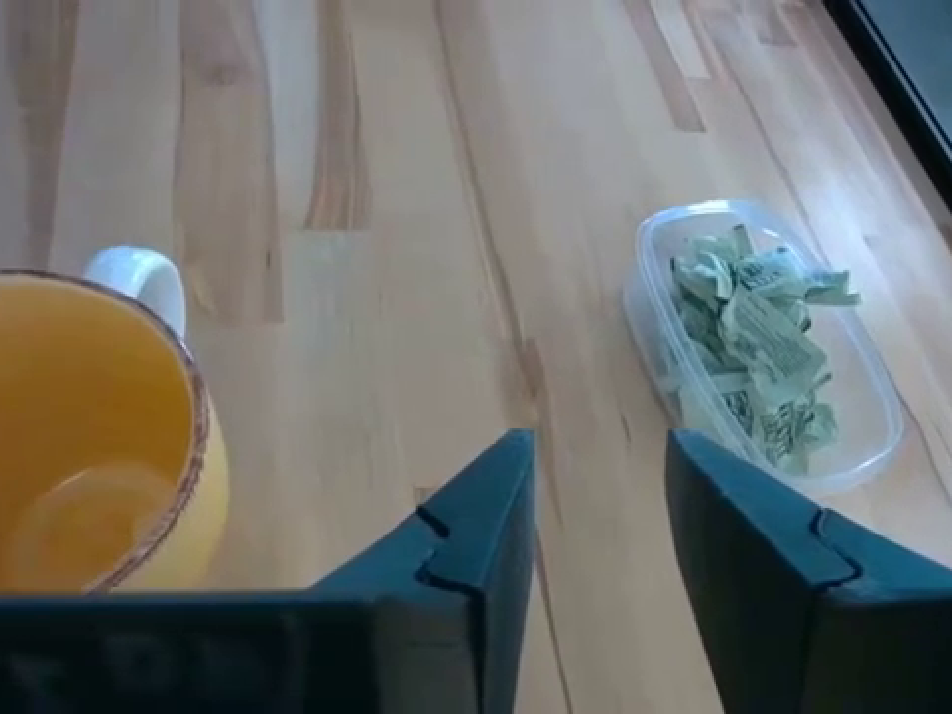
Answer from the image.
sideways move needed to align with the mug at pixel 74,457, in cm?
Answer:
16.6 centimetres to the left, approximately.
What's the planar correction from the current tool axis to the white handle at pixel 135,270, in cm?
Answer:
12.9 centimetres to the left and 1.4 centimetres up should do it.
Would the white handle at pixel 135,270 remain out ahead of the end effector after it moves 6 centimetres forward? Reply YES or NO.
Answer:
YES.
how far forward along the approach axis is the mug at pixel 74,457 relative to the finger tips
Report lengths in cm.
Answer:
8.6 centimetres.
